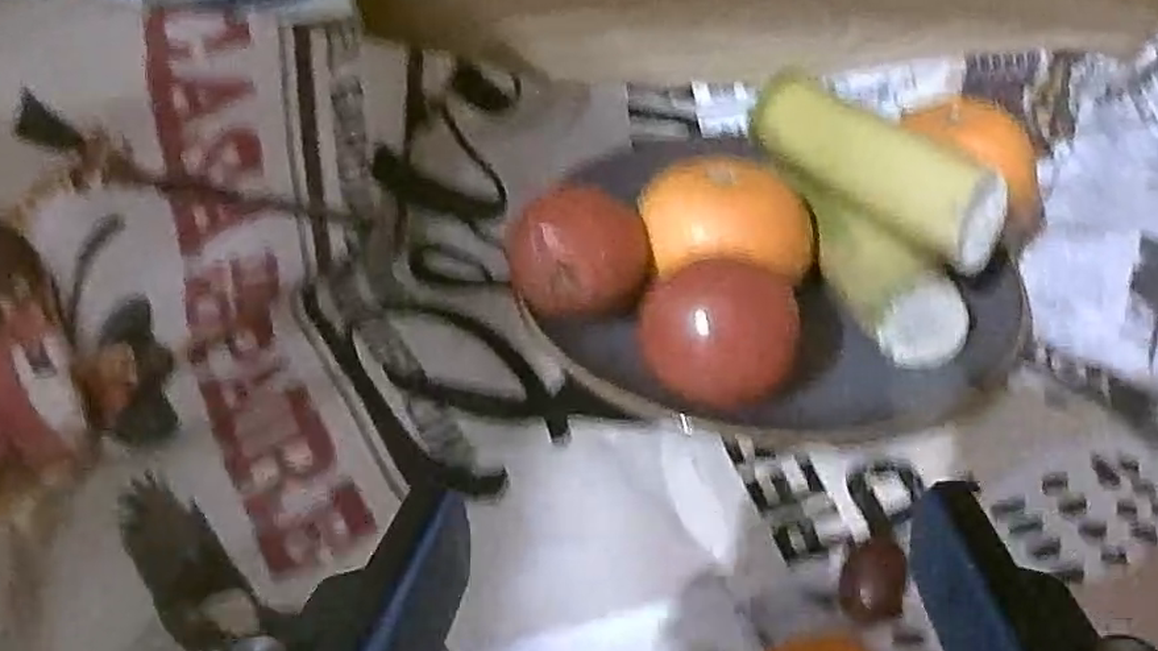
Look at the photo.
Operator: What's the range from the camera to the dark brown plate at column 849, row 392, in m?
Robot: about 0.263 m
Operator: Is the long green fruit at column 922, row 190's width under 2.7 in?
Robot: yes
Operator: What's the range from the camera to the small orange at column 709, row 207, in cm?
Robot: about 27.1 cm
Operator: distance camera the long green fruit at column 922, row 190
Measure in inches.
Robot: about 9.8 in
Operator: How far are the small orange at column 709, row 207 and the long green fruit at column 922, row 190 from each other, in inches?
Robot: about 2.8 in
